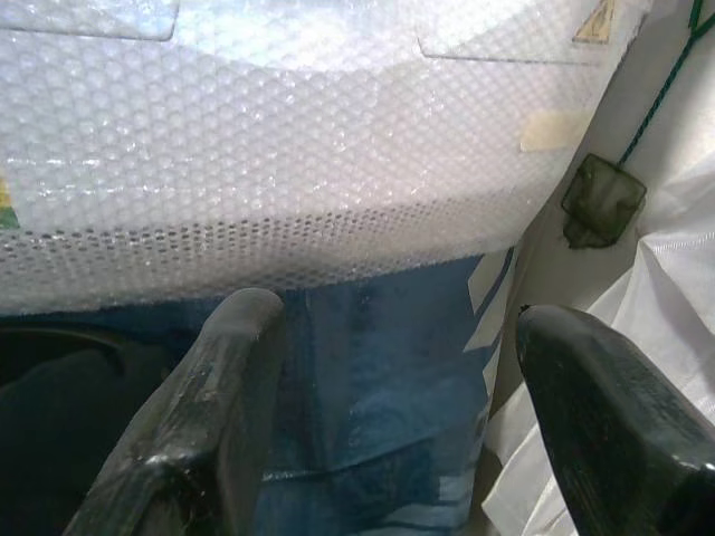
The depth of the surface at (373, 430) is 19.0 in.
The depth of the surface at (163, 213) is 10.9 in.
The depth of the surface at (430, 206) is 14.7 in.
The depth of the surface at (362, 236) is 14.2 in.
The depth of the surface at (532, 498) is 20.9 in.
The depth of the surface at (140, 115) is 9.4 in.
